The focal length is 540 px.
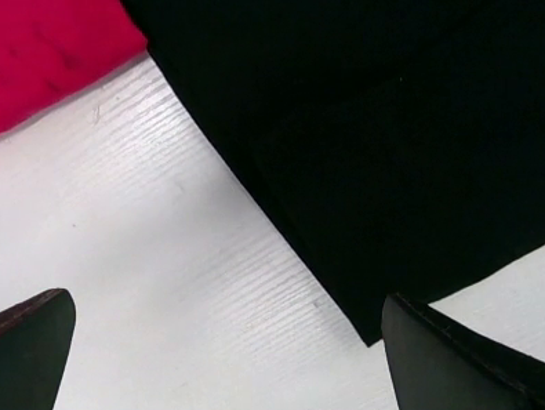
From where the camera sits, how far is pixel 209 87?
0.800ft

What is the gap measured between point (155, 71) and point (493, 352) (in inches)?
7.76

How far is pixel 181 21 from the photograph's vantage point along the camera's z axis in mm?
235

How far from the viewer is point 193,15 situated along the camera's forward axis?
235 millimetres

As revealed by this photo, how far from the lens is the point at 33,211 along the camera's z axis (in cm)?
26.4

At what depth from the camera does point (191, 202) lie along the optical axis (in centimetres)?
26.1

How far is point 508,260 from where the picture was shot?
258 millimetres

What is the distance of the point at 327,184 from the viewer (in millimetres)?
251

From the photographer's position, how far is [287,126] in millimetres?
246

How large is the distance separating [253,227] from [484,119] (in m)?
0.115

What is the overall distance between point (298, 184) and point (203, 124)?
51 mm

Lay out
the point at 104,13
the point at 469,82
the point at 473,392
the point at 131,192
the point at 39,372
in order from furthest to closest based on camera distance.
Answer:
the point at 131,192 > the point at 469,82 > the point at 104,13 > the point at 39,372 > the point at 473,392

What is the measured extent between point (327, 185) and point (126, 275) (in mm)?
111

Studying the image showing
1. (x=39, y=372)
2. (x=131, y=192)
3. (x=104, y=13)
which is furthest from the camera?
(x=131, y=192)

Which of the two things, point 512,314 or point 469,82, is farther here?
point 512,314

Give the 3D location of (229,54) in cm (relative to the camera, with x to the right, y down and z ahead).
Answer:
(-1.9, -6.6, 24.0)

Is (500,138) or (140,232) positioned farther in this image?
(140,232)

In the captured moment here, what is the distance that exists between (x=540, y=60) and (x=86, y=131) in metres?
0.203

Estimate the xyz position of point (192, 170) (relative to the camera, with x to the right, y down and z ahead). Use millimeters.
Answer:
(-38, -16, 257)

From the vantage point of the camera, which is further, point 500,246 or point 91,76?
point 500,246

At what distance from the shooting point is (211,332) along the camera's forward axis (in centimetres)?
27.6

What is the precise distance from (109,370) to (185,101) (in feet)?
0.491

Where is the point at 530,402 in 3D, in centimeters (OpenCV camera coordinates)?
(3.6, 2.7, 7.4)
